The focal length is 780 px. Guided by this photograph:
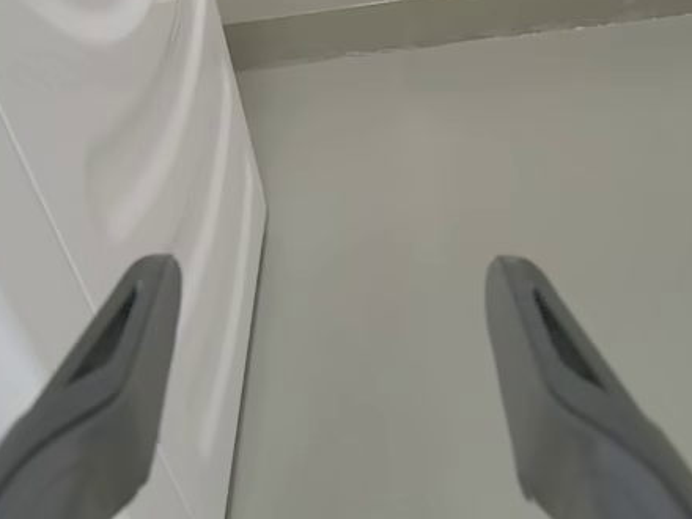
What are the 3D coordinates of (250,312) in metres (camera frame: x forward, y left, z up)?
(0.716, 0.091, -0.049)

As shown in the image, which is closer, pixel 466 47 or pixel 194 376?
pixel 194 376

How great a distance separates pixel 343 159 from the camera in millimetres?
904

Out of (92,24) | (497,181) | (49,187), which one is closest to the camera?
(49,187)

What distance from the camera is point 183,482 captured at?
1.534 feet

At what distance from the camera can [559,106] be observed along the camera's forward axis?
3.052ft

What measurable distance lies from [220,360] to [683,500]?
536mm

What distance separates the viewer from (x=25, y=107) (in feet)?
1.014

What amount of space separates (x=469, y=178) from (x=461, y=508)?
395 mm

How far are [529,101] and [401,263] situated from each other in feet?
1.045

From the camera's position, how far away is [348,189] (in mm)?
859

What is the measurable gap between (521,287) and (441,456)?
0.517 metres

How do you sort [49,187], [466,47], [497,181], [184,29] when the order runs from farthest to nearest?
[466,47] > [497,181] > [184,29] > [49,187]

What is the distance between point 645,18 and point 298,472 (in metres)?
0.811

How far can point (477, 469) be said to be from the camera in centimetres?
58.1

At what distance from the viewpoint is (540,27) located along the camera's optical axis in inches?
42.22

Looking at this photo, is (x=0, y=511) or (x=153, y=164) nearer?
(x=0, y=511)

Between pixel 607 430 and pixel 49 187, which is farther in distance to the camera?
pixel 49 187

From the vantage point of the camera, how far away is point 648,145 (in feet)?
2.781

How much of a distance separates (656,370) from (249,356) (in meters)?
0.338

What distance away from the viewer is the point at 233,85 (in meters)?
0.718

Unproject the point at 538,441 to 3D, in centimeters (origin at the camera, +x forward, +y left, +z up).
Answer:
(8.7, -2.1, -2.0)

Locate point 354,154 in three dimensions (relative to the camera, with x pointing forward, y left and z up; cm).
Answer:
(91.2, -0.7, 12.4)
